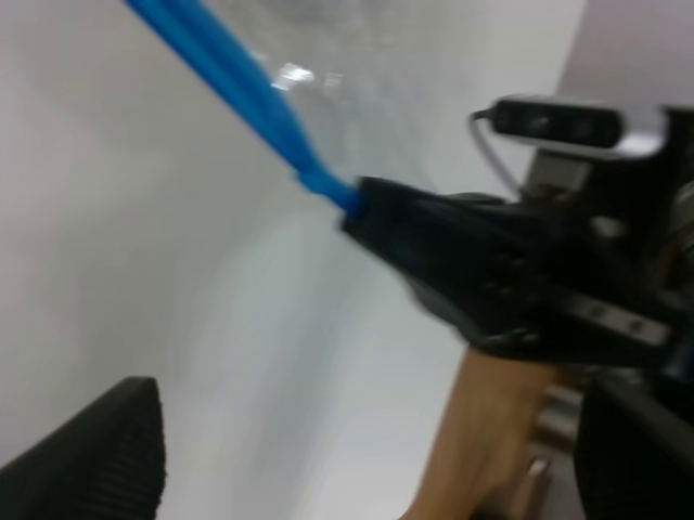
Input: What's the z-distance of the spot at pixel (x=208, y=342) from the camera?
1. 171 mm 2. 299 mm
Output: 2
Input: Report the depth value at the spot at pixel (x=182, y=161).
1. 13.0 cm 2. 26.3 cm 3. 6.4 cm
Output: 2
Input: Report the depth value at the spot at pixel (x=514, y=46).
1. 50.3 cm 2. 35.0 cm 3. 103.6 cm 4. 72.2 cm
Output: 1
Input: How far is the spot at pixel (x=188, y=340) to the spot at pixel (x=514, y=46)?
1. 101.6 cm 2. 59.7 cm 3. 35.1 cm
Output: 3
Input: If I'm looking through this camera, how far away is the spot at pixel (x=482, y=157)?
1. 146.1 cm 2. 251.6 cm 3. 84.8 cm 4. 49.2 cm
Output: 4
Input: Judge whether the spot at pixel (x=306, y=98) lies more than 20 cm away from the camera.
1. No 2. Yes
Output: 2
